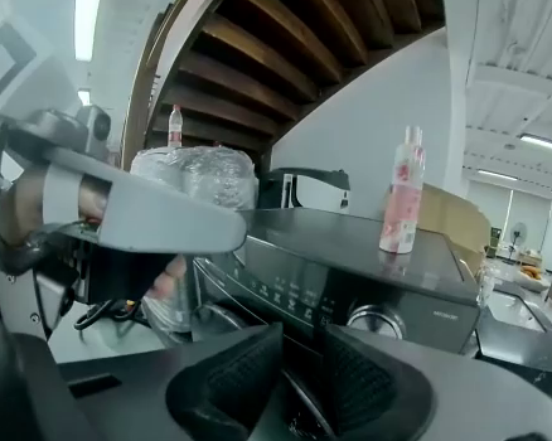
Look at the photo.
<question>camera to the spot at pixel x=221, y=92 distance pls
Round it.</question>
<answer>1.4 m.</answer>
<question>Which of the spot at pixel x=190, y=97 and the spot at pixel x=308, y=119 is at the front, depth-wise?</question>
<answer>The spot at pixel x=190, y=97.</answer>
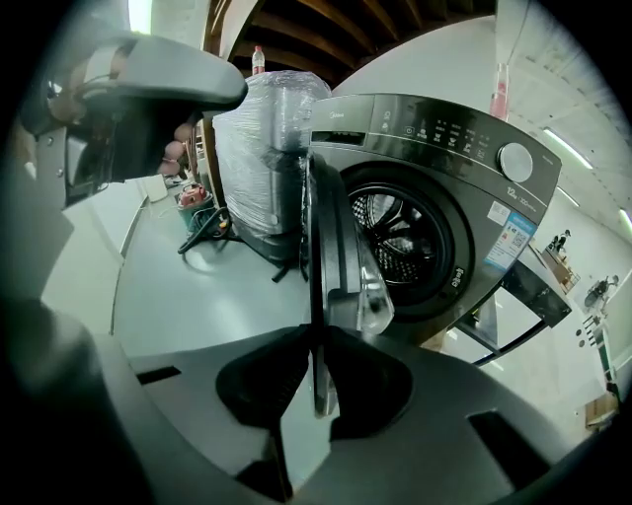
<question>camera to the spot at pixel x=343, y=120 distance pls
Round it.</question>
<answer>0.3 m.</answer>
